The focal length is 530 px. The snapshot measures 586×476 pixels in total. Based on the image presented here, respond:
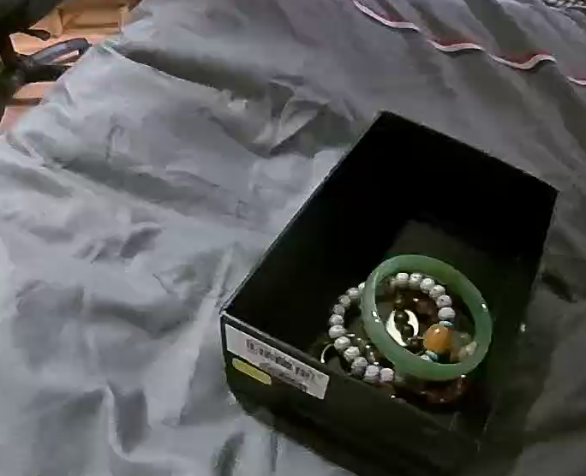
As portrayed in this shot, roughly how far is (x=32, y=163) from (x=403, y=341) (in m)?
0.237

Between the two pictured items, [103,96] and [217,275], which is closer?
[217,275]

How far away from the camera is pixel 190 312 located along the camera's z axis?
266 millimetres

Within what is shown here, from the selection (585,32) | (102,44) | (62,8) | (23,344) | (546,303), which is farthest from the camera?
(62,8)

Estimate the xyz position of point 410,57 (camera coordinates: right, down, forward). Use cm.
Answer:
(10.4, -16.5, 44.9)

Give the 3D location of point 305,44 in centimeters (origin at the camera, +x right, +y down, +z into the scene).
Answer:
(0.9, -14.6, 37.8)

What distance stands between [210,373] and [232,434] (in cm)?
3.5

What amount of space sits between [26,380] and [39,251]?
75 mm

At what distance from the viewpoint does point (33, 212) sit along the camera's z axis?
0.273 m

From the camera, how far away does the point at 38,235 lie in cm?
26.6

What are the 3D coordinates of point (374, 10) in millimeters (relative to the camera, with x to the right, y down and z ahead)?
(79, -227, 485)

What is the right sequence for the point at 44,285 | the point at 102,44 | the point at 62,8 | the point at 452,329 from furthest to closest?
the point at 62,8
the point at 102,44
the point at 452,329
the point at 44,285

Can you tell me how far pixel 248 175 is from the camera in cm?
33.7

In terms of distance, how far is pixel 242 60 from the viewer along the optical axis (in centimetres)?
34.6

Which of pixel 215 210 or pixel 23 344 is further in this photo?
pixel 215 210

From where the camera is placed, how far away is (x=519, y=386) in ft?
0.832

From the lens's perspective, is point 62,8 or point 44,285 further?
point 62,8

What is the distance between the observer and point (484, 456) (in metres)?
0.227

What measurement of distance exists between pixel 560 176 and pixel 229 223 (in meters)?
0.242

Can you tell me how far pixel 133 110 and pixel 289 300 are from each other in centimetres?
16.0

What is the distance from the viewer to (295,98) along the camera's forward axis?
0.355 meters

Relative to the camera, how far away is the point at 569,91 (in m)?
0.419

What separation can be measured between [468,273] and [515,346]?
4.04 inches
